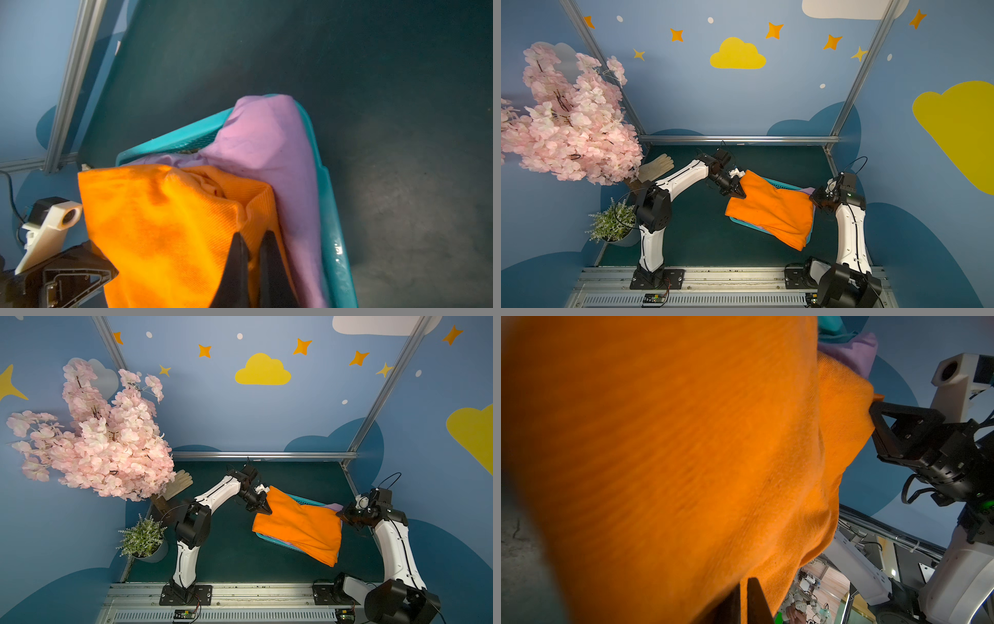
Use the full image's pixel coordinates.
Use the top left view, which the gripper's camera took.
I'm trying to tell which is farther from the camera, the point at (x=365, y=297) or the folded lilac cloth pants at (x=266, y=138).
Answer: point at (x=365, y=297)
distance camera the point at (x=211, y=83)
[millimetres] Just the number.
Answer: 307
Looking at this photo, what's the depth of the point at (x=276, y=277) (millimetres)? Just the number.
Answer: 64
Please tell me the depth of the point at (x=109, y=19) as seen from the camera. [millimetres] Just the number.
Answer: 406
How distant is the point at (x=109, y=19) from the folded lilac cloth pants at (x=266, y=138) (millimetres)? Just the number.
Answer: 520
